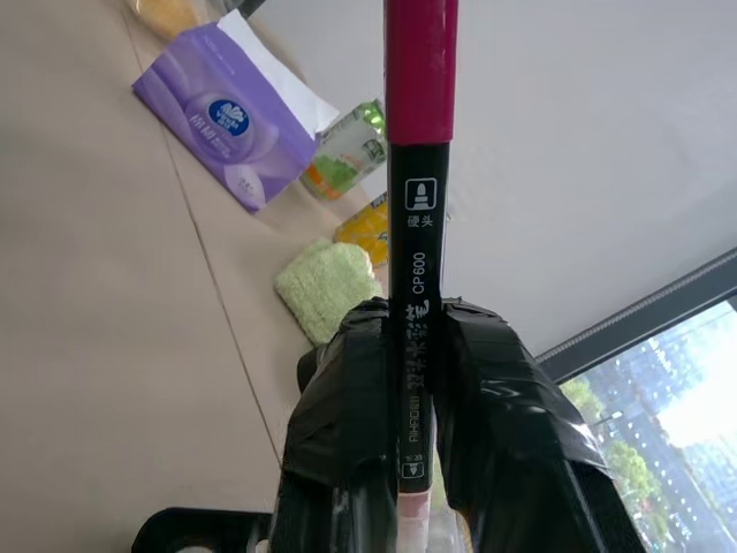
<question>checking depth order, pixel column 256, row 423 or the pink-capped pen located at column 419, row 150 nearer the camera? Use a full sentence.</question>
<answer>Comparing how far pixel column 256, row 423 and the pink-capped pen located at column 419, row 150 are from the camera, the nearer is the pink-capped pen located at column 419, row 150.</answer>
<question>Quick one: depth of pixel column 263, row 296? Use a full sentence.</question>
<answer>From the viewpoint of this photo, pixel column 263, row 296 is 31.2 centimetres away.</answer>
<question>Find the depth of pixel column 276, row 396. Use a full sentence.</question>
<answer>Pixel column 276, row 396 appears at a camera distance of 25.7 centimetres.</answer>
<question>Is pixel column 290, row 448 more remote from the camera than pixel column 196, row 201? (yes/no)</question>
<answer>No.</answer>
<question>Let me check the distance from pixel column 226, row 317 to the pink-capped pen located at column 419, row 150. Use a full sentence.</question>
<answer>The distance separating pixel column 226, row 317 and the pink-capped pen located at column 419, row 150 is roughly 21.8 centimetres.</answer>
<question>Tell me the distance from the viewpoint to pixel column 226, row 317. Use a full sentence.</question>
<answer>From where the picture was taken, pixel column 226, row 317 is about 26.8 centimetres away.</answer>
